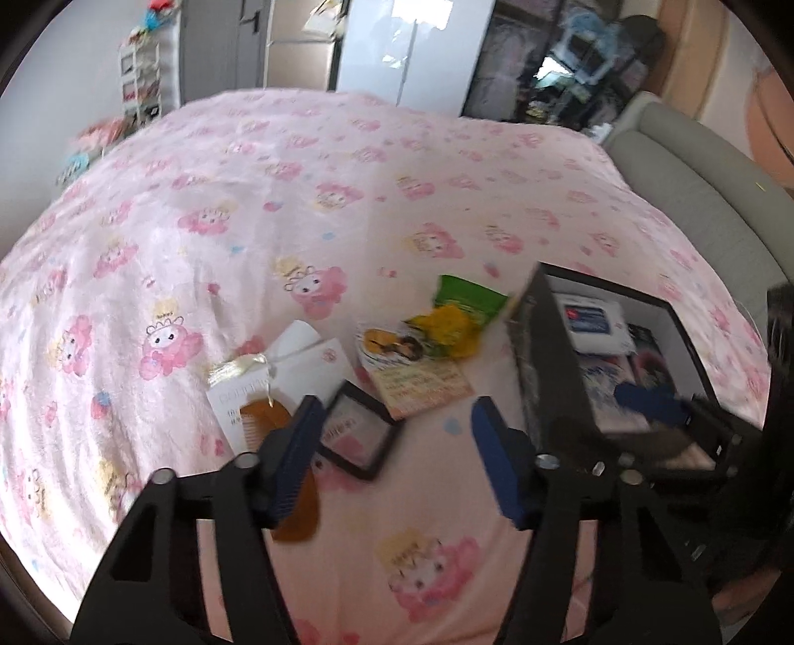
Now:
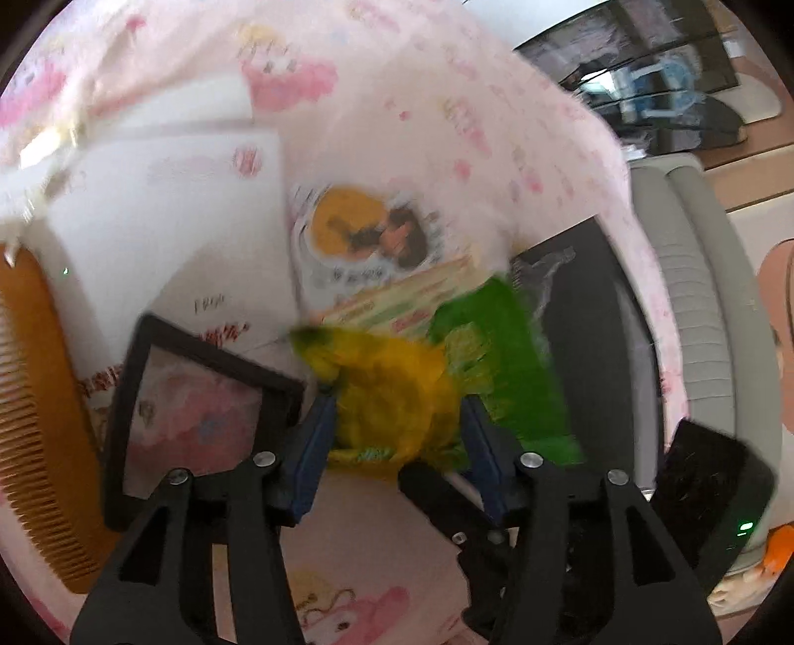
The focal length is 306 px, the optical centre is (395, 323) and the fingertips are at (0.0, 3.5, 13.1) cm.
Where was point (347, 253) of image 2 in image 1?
[381, 352]
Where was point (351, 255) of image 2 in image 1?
[383, 353]
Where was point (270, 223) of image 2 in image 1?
[348, 371]
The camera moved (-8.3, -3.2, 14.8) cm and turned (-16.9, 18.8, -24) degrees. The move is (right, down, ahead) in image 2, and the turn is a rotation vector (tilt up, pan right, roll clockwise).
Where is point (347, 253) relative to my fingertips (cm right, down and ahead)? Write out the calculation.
In image 1: (381, 352)
Lens distortion: small
Corrected for the turn = (381, 352) rotated by (16.9, -18.8, 24) degrees = (284, 230)
Parallax in x = 284 - 347 = -63 px
Pixels from centre = 284 - 395 = -111 px
Depth = (focal length × move right - pixels from centre × move ahead) / parallax = (306 × (-8.3) - (-111) × 14.8) / (-63) = (-2539.8 - (-1642.8)) / (-63) = -897 / (-63) = 14.2 cm
Right of the camera = (x - centre x) × depth / focal length = (347 - 395) × 14.2 / 306 = -2.2 cm
Down from the camera = (y - centre y) × depth / focal length = (253 - 323) × 14.2 / 306 = -3.2 cm
Offset = (right, down, depth) - fingertips = (-2.2, -3.2, 14.2) - (0.0, 3.5, 13.1) = (-2.2, -6.7, 1.1) cm
Would closing now pinch that exact spot? no
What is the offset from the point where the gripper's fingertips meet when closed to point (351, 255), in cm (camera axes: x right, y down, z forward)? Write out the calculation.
In image 1: (383, 353)
Lens distortion: small
Corrected for the turn = (383, 353) rotated by (16.9, -18.8, 24) degrees = (286, 232)
Parallax in x = 286 - 351 = -65 px
Pixels from centre = 286 - 395 = -109 px
Depth = (focal length × move right - pixels from centre × move ahead) / parallax = (306 × (-8.3) - (-109) × 14.8) / (-65) = (-2539.8 - (-1613.2)) / (-65) = -926.6 / (-65) = 14.3 cm
Right of the camera = (x - centre x) × depth / focal length = (351 - 395) × 14.3 / 306 = -2.1 cm
Down from the camera = (y - centre y) × depth / focal length = (255 - 323) × 14.3 / 306 = -3.2 cm
Offset = (right, down, depth) - fingertips = (-2.1, -3.2, 14.3) - (0.0, 3.5, 13.1) = (-2.1, -6.7, 1.2) cm
Would closing now pinch that exact spot? no
